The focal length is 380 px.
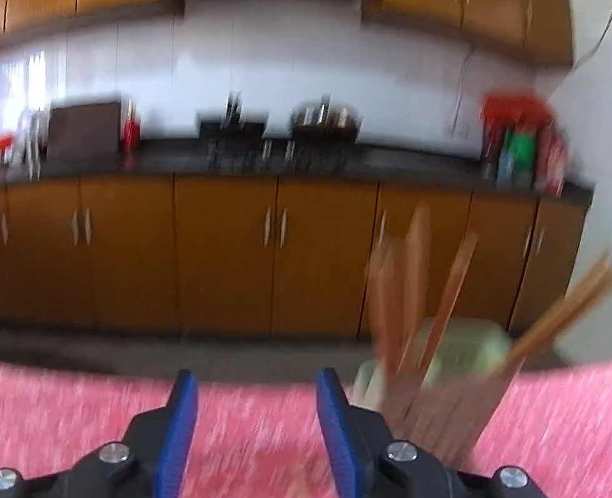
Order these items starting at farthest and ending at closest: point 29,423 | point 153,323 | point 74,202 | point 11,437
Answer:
point 153,323, point 74,202, point 29,423, point 11,437

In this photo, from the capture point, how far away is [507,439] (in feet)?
1.24

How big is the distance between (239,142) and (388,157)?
73.0 centimetres

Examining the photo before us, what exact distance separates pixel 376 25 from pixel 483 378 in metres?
1.95

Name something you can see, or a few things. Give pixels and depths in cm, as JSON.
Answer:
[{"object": "table", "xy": [11, 442], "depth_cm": 28.0}, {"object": "utensil holder", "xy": [431, 401], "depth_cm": 26.2}, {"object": "cabinets", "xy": [223, 261], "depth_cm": 145.7}]

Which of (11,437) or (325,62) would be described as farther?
(325,62)

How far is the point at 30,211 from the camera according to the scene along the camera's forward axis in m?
1.27

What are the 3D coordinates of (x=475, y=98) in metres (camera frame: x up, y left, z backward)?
(0.864, -0.976, -1.922)

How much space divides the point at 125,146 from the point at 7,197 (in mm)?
660

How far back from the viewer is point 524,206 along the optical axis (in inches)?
60.03

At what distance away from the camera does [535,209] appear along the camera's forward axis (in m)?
1.53

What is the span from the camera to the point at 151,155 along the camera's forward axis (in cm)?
157.9

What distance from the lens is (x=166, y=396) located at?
0.41m

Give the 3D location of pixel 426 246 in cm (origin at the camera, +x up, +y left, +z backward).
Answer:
(1.7, -49.8, -153.6)

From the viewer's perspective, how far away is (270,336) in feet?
5.25

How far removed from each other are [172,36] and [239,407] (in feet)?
6.12

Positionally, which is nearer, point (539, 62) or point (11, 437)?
point (11, 437)

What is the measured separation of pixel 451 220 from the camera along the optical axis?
151.2 centimetres
